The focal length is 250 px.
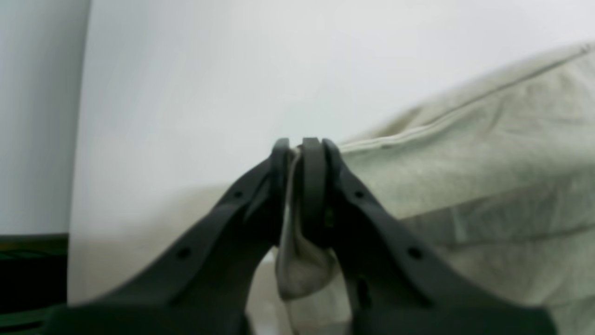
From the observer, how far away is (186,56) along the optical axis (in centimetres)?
24.8

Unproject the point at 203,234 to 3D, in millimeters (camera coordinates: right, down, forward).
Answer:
(-26, 17, 67)

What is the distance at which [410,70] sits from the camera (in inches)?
6.78

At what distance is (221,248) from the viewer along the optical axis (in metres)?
0.068

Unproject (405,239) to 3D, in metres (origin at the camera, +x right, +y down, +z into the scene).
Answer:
(0.027, 0.018, 0.067)

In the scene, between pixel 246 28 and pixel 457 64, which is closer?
pixel 457 64

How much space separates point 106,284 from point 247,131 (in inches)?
8.56

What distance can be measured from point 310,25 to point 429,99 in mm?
113

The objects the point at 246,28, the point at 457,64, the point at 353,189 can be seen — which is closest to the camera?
the point at 353,189

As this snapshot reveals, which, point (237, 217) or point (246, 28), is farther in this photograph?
point (246, 28)

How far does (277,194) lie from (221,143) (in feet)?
0.489

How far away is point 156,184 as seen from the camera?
24.7cm

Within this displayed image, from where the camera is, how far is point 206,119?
0.760 feet

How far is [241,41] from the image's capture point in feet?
0.746

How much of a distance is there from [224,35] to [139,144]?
13.9cm

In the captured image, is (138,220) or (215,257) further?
(138,220)

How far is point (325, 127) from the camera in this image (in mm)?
189

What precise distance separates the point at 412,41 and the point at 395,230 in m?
0.158

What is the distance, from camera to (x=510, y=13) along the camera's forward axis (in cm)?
15.5

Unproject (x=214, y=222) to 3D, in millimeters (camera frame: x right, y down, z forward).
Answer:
(-25, 15, 71)

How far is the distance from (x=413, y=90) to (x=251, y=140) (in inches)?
5.07

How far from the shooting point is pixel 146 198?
9.83 inches

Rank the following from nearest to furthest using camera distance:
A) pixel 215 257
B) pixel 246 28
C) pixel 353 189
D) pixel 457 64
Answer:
pixel 215 257, pixel 353 189, pixel 457 64, pixel 246 28
